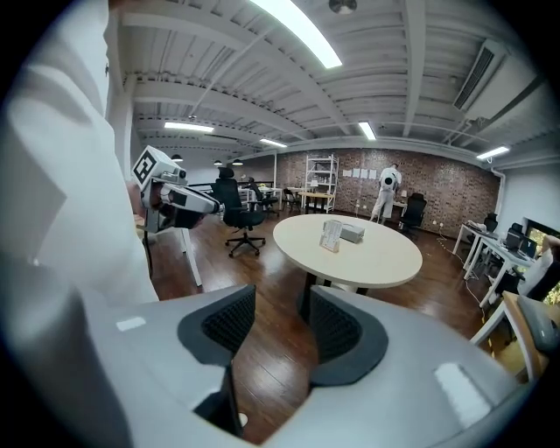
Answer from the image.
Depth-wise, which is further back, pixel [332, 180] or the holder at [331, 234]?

pixel [332, 180]

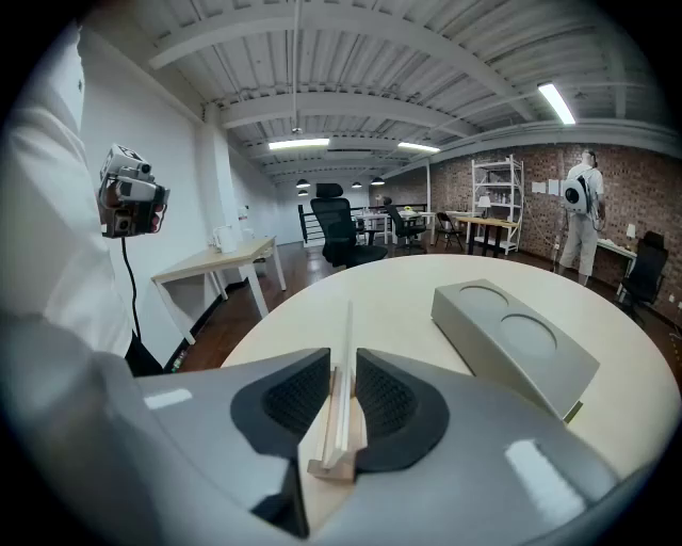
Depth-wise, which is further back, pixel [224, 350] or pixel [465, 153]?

pixel [465, 153]

